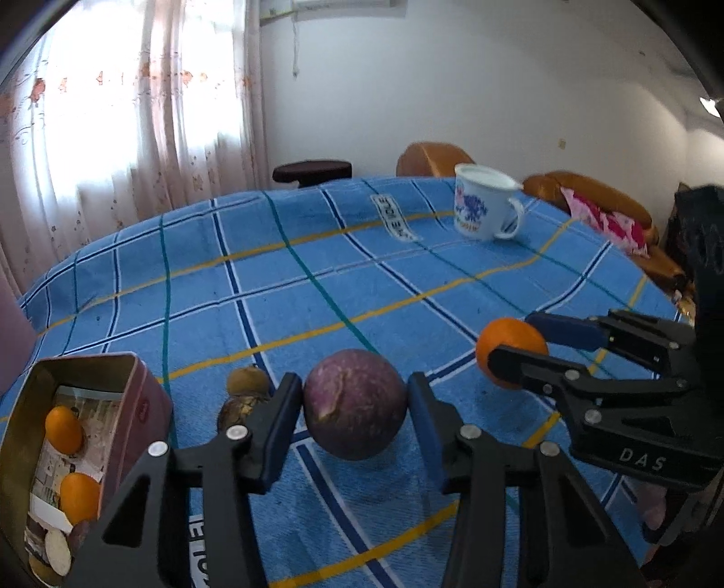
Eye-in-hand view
(1) In terms of distance from the camera, by what margin does the orange located at (507,335) exceed the round purple fruit located at (355,403)?
(A) 0.8cm
(B) 3.6cm
(C) 0.4cm
(D) 1.7cm
Solution: B
(2) Estimate how far from the lens the point at (220,391) is.
(A) 16.8cm
(B) 9.5cm
(C) 5.4cm
Solution: A
(3) How far back from the point at (585,239) is the point at (222,182) along the optical axis?
(A) 272.1cm
(B) 1103.0cm
(C) 547.9cm
(D) 135.2cm
Solution: D
(4) The open tin box located at (136,376) vs the point at (313,178): is the first one nearer the camera?
(A) No
(B) Yes
Solution: B
(5) how far apart the round purple fruit located at (355,403) and the point at (323,514)
(A) 3.5cm
(B) 0.8cm
(C) 7.2cm
(D) 1.7cm
Solution: C
(6) Guess how far the point at (335,484) is from the lens.
(A) 19.8cm
(B) 5.0cm
(C) 7.9cm
(D) 12.5cm
Solution: D
